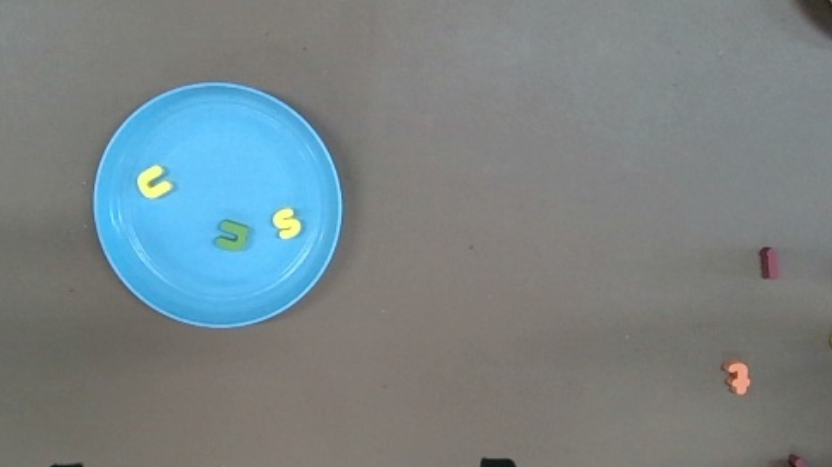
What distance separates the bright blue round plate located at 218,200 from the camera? Approximately 55.1 cm.
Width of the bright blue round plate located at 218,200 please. 19.9 cm wide.
